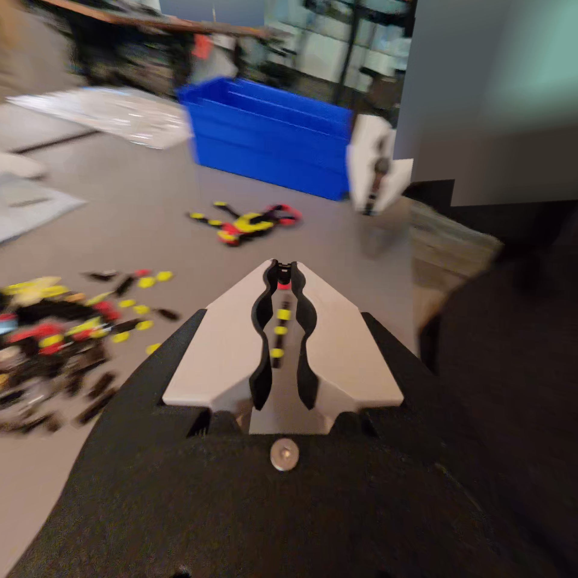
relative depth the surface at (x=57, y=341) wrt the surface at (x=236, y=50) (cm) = -297.4
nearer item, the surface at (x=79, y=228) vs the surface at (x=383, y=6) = surface at (x=79, y=228)
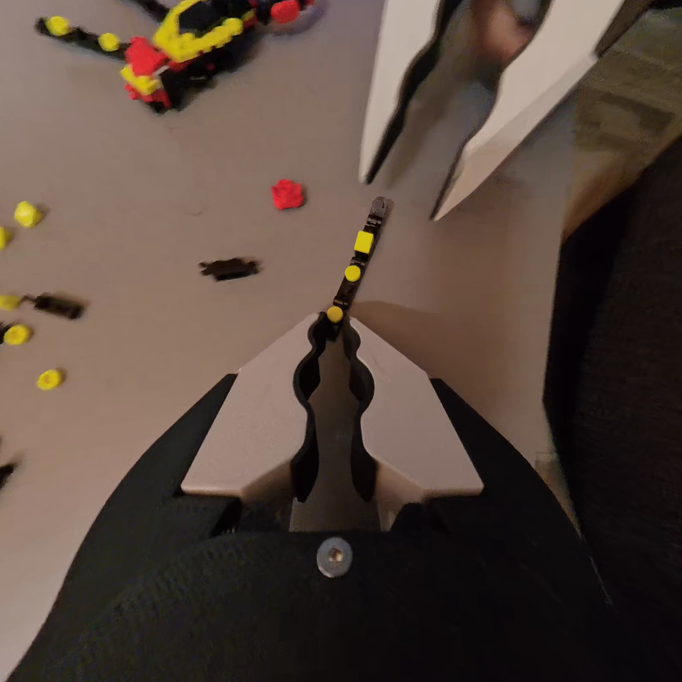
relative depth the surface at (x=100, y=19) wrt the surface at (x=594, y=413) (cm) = 4.2
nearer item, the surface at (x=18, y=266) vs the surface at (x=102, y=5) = surface at (x=18, y=266)
